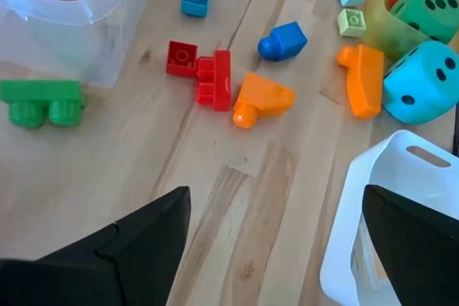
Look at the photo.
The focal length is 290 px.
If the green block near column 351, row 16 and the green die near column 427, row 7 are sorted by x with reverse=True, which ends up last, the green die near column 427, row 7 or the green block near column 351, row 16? the green block
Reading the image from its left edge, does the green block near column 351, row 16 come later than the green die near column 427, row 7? no
